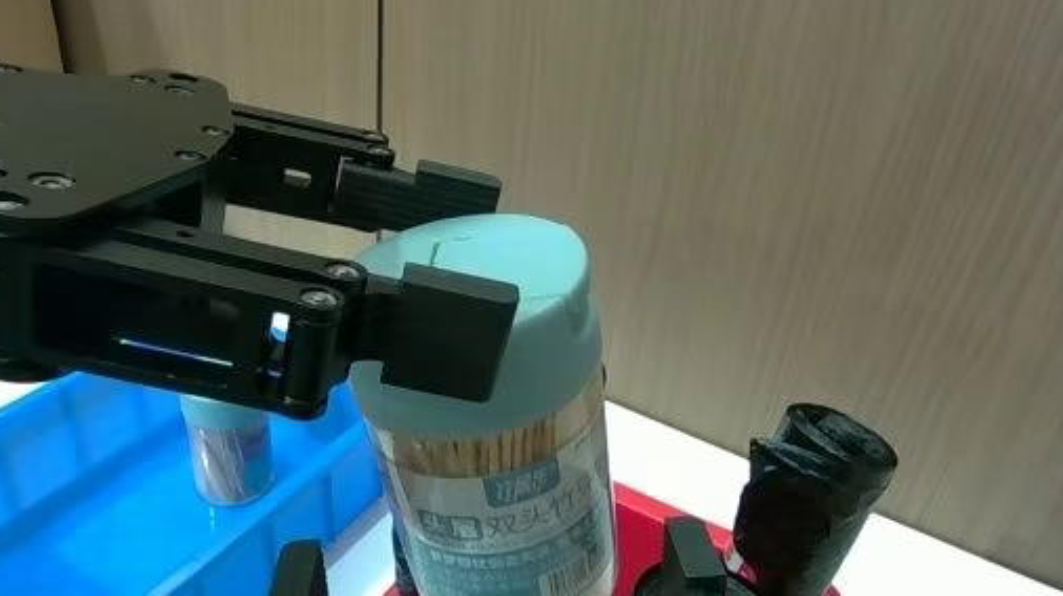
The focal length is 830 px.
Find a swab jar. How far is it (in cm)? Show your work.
Pixel: (501, 462)
Endpoints: (380, 445), (606, 426)
Size in the image = sqrt((606 - 380)**2 + (445 - 426)**2) = 227 px
True size ~ 4.4 cm
Depth = focal length * true size / size in the image = 830 * 4.4 / 227 = 16.1 cm
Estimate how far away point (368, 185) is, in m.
0.180
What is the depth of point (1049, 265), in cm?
43.2
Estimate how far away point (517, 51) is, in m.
0.560
